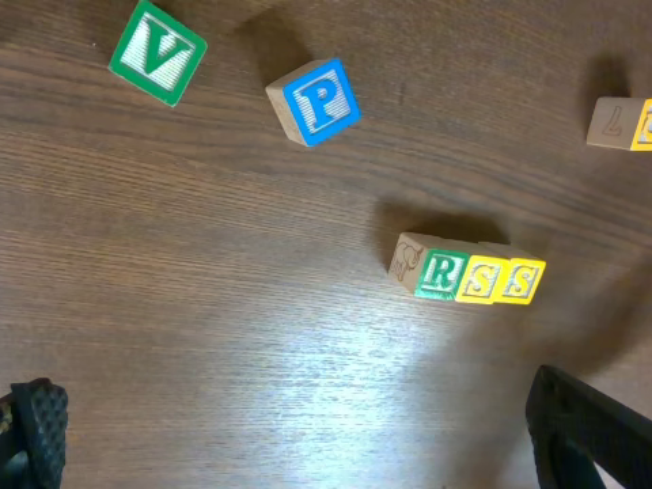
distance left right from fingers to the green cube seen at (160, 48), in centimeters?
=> left by 4.9 cm
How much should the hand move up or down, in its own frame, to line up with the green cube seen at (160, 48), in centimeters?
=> up by 6.6 cm
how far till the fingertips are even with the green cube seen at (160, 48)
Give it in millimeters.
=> roughly 122 mm
